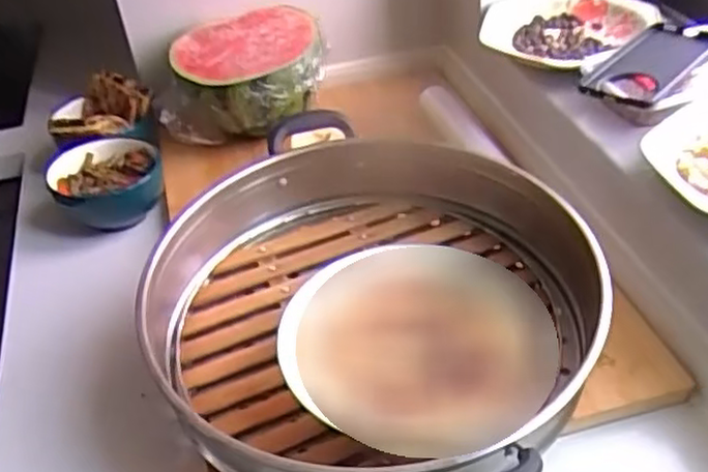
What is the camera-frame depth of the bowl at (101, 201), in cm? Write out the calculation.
Opposite edges: (45, 183), (162, 183)
Actual size parallel to the image plane ≈ 13.3 cm
Size in the image = 162 − 45 = 117 px
Focal length ≈ 740 px
Distance = focal length × actual size / size in the image = 740 × 13.3 / 117 = 84.1 cm
